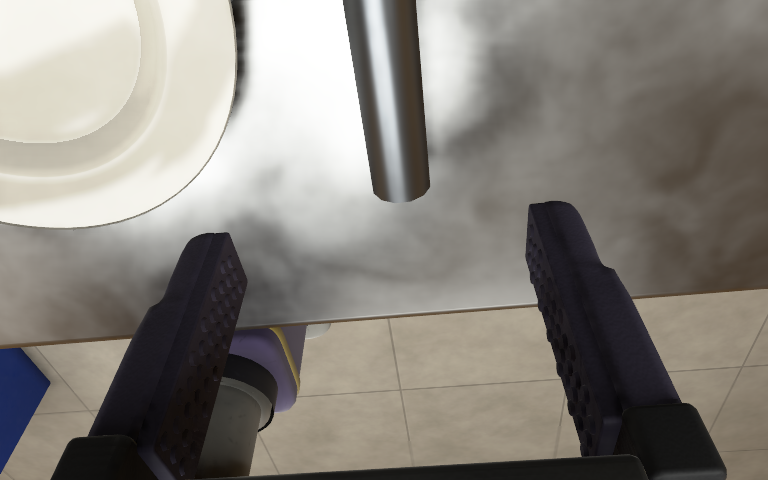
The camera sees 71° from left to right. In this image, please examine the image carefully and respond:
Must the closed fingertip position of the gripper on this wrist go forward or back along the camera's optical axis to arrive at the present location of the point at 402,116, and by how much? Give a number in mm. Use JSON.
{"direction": "forward", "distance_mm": 123}

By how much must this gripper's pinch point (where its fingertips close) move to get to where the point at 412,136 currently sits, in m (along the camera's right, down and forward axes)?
(0.015, -0.051, 0.133)

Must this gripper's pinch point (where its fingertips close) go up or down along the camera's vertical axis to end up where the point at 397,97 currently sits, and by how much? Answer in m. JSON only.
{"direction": "up", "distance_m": 0.066}

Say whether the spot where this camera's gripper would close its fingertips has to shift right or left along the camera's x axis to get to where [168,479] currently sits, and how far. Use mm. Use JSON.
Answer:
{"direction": "left", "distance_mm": 35}

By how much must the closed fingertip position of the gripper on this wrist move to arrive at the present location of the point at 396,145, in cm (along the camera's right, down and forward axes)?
(0.7, -4.7, 13.3)

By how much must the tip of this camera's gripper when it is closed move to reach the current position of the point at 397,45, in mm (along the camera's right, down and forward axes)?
(7, -84, 102)

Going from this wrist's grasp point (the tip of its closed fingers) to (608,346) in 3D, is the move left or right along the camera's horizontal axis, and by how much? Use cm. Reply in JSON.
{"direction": "right", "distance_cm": 3.8}

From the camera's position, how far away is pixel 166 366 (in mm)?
98

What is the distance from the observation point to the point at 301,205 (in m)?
0.326

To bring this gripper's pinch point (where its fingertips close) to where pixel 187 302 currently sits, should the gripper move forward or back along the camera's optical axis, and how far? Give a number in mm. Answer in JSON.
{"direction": "back", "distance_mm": 20}

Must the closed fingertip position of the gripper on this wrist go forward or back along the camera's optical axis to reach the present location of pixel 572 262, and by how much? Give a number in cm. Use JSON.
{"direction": "back", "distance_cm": 2.5}

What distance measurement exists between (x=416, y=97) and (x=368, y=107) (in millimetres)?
23

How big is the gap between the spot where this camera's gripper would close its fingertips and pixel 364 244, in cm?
21.6

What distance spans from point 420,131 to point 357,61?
0.046 m

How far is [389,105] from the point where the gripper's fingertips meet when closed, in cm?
13.5

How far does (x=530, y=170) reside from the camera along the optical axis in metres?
0.310

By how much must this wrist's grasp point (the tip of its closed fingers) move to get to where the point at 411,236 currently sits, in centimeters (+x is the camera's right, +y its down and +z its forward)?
(1.8, -0.3, 21.1)

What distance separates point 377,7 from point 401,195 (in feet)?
0.311

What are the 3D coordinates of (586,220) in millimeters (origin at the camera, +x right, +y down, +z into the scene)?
(124, -12, 333)

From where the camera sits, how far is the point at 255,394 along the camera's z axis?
57.7cm
